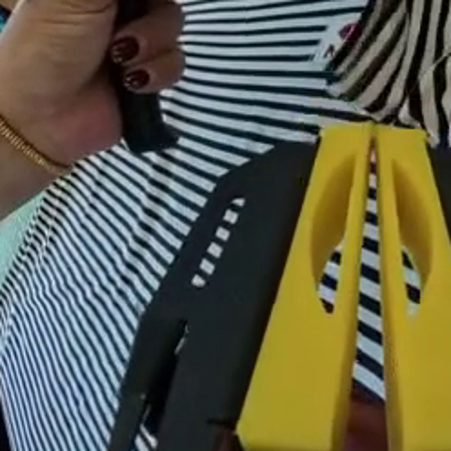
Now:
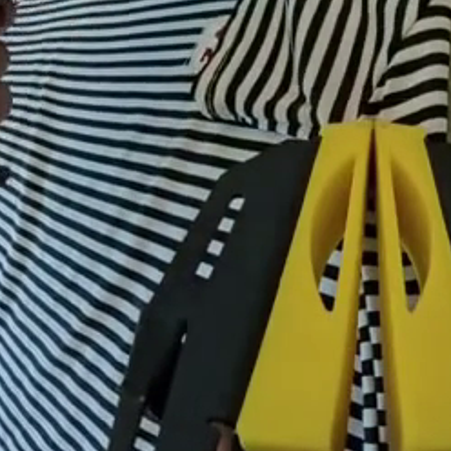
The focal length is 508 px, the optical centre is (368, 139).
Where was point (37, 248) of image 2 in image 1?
[161, 226]
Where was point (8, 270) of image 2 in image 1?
[132, 245]
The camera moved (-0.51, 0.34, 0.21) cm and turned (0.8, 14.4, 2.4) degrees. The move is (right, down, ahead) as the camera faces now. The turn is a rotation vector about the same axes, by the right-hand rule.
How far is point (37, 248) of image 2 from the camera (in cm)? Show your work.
Match in image 1: (161, 226)
Lens distortion: too large to triangulate
Depth ≈ 28.9 cm
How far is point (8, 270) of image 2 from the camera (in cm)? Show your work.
Match in image 1: (132, 245)
Lens distortion: too large to triangulate
Depth ≈ 29.8 cm
